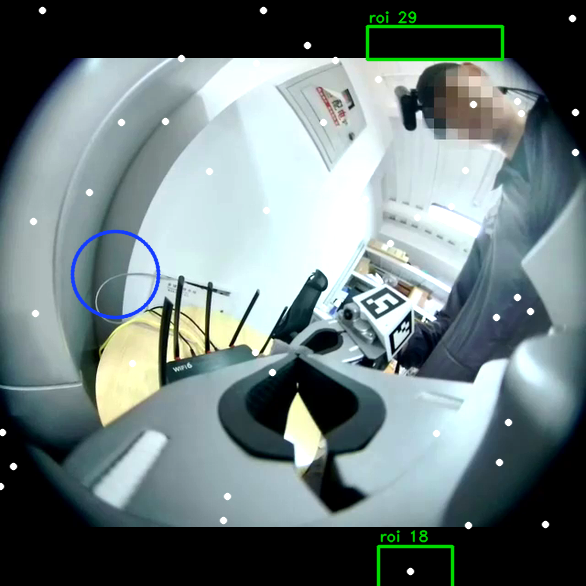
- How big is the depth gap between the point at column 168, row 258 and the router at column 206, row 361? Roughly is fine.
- 9 cm.
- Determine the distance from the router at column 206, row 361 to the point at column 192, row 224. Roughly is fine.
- 39 cm.
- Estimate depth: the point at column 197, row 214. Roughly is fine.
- 34 cm.
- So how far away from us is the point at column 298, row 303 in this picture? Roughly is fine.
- 117 cm.
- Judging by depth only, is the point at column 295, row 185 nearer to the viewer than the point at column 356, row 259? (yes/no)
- Yes.
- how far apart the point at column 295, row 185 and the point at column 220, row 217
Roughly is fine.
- 34 cm.
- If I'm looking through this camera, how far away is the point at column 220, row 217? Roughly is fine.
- 39 cm.
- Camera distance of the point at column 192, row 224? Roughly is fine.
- 34 cm.
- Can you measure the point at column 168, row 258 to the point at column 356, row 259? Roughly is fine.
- 204 cm.
